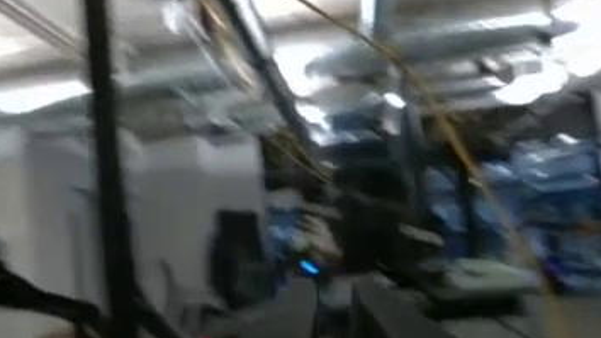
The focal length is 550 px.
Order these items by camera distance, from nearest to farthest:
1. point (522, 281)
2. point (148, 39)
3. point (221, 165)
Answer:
point (522, 281)
point (148, 39)
point (221, 165)

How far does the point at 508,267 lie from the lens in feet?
4.132

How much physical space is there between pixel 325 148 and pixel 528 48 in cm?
213.1

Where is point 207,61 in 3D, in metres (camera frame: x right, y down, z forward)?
(-0.809, -0.924, 4.860)

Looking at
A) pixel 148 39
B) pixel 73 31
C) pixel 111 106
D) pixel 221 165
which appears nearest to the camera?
pixel 111 106

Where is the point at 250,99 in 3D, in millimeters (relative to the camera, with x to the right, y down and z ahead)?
(-530, -723, 5853)

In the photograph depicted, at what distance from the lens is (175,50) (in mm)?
4875

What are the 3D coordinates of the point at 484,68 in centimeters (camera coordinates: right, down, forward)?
(184.3, -99.5, 562.6)

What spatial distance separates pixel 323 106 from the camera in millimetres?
5841

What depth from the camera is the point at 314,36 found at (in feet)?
14.918

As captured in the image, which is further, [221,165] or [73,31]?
[221,165]

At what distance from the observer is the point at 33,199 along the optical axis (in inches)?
215.94

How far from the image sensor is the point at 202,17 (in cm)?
434.0

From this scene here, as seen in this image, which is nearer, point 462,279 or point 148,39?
point 462,279

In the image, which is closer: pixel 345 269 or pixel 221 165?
pixel 345 269

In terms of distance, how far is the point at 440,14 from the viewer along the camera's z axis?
4.639 metres

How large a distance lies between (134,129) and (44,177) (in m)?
1.047

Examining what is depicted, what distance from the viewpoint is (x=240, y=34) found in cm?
321.8

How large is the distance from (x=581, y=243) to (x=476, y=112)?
1650 millimetres

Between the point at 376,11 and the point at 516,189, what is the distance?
105.59 inches

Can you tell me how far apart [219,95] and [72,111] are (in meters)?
1.423

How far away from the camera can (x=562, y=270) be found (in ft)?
17.506

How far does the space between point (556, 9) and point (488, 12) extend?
1.776 feet
